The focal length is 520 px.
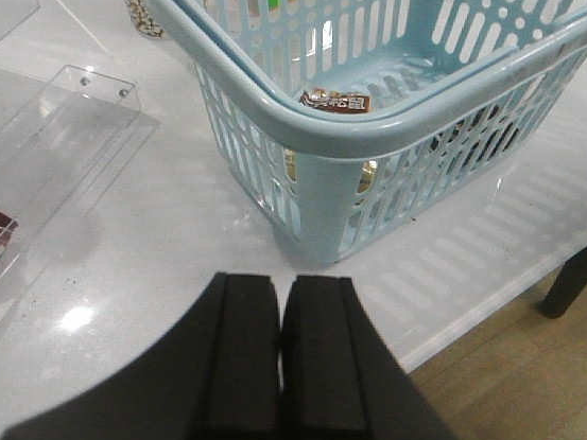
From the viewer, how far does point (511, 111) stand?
0.38 metres

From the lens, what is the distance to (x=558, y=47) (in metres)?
0.29

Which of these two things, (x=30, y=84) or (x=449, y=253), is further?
(x=30, y=84)

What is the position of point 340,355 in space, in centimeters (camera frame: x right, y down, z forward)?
(0.8, 2.2, 8.7)

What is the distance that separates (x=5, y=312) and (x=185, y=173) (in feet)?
0.58

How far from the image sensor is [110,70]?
0.55 meters

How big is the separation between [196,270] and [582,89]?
1.401 ft

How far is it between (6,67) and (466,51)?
0.48 m

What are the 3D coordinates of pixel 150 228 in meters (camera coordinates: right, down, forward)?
(-0.119, 0.007, 0.433)

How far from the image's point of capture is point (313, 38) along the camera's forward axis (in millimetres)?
476

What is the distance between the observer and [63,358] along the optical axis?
370mm

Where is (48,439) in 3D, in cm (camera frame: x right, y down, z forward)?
(-2.8, 2.5, 6.1)

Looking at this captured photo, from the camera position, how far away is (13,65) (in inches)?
21.73

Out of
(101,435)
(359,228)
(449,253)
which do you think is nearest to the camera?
(101,435)

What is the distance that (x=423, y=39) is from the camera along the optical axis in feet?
1.77

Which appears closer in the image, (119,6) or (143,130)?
(143,130)

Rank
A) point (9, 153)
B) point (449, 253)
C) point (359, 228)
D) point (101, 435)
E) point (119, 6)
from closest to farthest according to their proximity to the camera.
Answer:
point (101, 435)
point (359, 228)
point (449, 253)
point (9, 153)
point (119, 6)

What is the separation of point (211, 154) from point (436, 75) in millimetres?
246

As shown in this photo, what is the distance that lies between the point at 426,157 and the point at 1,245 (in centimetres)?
32.6

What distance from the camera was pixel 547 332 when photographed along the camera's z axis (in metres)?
1.09

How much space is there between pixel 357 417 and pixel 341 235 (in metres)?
0.30

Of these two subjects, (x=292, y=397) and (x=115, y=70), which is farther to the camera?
(x=115, y=70)

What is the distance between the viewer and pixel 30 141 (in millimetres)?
488
